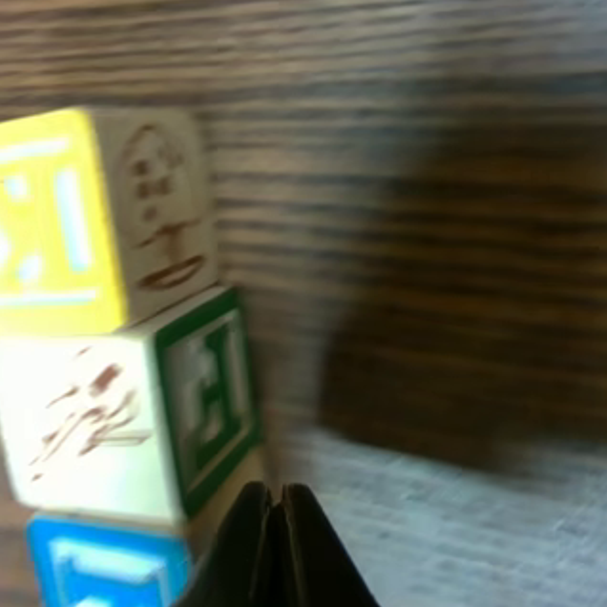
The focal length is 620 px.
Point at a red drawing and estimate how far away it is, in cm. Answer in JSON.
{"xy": [153, 167], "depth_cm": 9.1}
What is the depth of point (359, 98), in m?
0.09
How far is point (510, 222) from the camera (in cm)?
9.0
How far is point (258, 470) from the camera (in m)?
0.11
